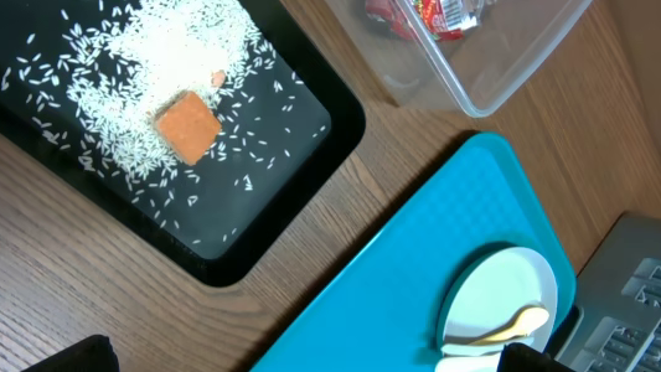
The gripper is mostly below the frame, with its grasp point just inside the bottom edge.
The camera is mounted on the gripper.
Prompt: Are my fingertips within 20 cm of the black tray @ x=216, y=258? Reply YES or NO.
Response: NO

